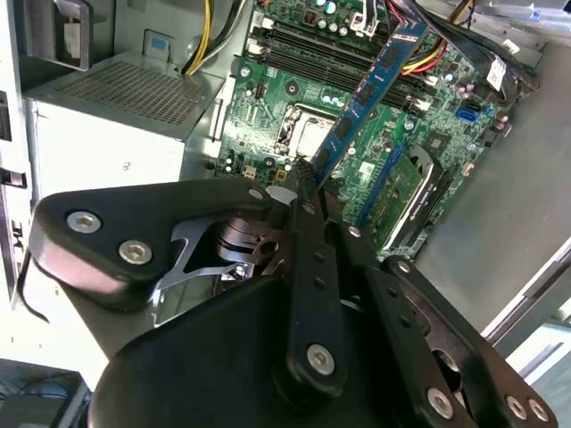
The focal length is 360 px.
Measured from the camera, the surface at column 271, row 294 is 8 centimeters away.
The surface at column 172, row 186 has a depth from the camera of 10 centimeters.
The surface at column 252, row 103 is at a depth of 32 centimeters.
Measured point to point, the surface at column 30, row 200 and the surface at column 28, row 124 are 4 centimeters apart.
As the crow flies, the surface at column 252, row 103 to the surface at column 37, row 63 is 17 centimeters.
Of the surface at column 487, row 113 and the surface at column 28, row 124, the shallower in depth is the surface at column 28, row 124.
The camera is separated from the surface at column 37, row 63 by 18 centimeters.
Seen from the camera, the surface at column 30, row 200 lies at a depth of 20 centimeters.
